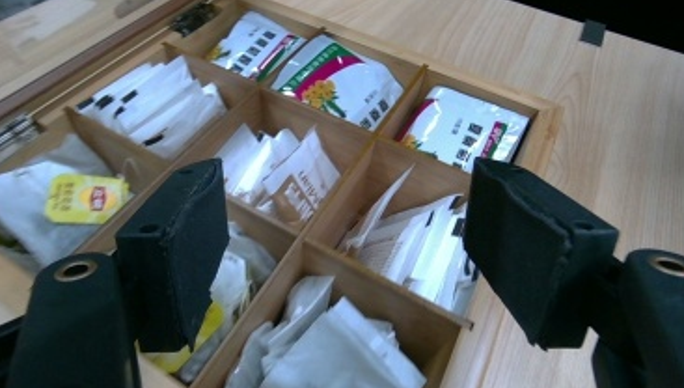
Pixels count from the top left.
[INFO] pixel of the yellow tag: (84, 198)
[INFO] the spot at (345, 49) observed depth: 9.8 inches
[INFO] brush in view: nope
